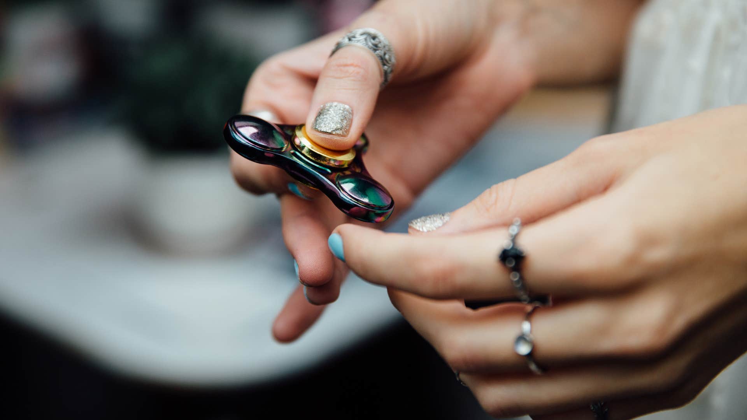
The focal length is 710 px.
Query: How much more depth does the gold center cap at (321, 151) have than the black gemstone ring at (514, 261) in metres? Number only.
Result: 0.05
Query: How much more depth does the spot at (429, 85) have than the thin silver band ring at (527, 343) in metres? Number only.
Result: 0.13
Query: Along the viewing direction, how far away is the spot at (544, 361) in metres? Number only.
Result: 0.16
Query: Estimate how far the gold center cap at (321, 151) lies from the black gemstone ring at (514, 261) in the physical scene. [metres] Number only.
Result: 0.07
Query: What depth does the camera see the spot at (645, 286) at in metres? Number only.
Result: 0.15
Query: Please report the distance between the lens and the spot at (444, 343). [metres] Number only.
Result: 0.17
